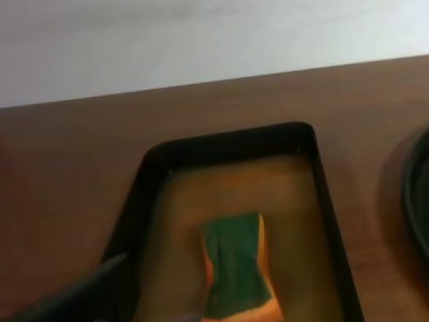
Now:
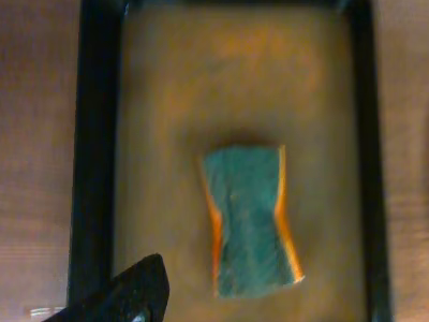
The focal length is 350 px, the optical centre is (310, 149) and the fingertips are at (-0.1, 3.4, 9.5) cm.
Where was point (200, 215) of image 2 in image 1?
[198, 280]
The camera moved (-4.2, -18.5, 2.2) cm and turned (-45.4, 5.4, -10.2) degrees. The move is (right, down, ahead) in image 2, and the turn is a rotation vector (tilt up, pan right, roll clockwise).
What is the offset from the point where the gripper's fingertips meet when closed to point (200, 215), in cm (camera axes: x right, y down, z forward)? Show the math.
Match in image 1: (198, 280)
Lens distortion: small
Corrected for the turn = (198, 280) rotated by (45.4, -5.4, 10.2) degrees = (155, -42)
Shift in y = -42 − 215 = -257 px
Pixels from centre = -42 − 149 = -191 px
Depth = (focal length × move down − pixels from centre × move ahead) / shift = (350 × (-18.5) − (-191) × 2.2) / (-257) = (-6475 − (-420.2)) / (-257) = -6054.8 / (-257) = 23.6 cm
Right of the camera = (x − centre x) × depth / focal length = (200 − 310) × 23.6 / 350 = -7.4 cm
Down from the camera = (y − centre y) × depth / focal length = (215 − 149) × 23.6 / 350 = 4.5 cm
From the fingertips = (right, down, depth) − fingertips = (-7.4, 4.5, 23.6) − (-0.1, 3.4, 9.5) = (-7.3, 1.1, 14.1) cm
If I closed now, would that point be between the fingertips? no
